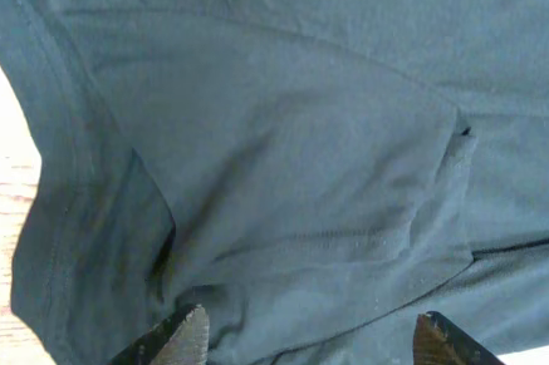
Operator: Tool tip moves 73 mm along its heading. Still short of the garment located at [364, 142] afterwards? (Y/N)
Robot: Y
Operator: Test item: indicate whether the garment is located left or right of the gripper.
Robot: The side of the gripper that the garment is on is the right.
